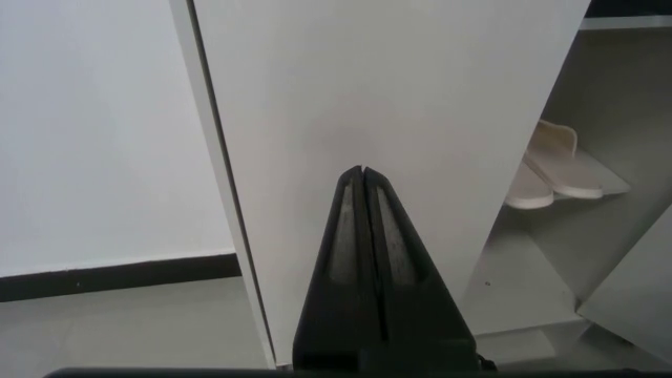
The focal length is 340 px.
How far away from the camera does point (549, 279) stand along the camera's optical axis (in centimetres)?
65.5

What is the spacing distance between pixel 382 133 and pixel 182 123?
0.399 metres

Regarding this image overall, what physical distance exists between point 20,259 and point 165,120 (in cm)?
46.4

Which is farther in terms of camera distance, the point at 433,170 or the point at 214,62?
the point at 433,170

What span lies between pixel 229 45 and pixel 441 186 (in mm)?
239

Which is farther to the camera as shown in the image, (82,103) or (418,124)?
(82,103)

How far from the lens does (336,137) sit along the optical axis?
30.0 cm

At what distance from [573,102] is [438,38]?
0.473m

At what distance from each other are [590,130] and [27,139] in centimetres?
91.1

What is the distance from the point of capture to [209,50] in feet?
0.770

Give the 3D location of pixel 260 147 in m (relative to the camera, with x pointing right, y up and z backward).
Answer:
(-0.064, 0.040, -0.295)

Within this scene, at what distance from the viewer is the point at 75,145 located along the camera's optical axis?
56.0cm

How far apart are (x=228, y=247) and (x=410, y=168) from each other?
0.542m

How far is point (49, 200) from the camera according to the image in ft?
2.021

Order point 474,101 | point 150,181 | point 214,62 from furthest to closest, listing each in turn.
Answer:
point 150,181 → point 474,101 → point 214,62

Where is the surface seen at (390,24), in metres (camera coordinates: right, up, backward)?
(0.039, 0.123, -0.248)

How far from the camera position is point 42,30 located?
0.454 meters

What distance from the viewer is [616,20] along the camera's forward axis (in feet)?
1.180

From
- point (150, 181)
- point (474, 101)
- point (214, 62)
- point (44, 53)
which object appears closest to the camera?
point (214, 62)

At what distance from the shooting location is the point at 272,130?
0.286m

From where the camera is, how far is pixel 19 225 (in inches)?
25.19

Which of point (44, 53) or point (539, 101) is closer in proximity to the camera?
point (539, 101)

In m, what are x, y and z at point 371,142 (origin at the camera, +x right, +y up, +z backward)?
(0.032, 0.047, -0.309)
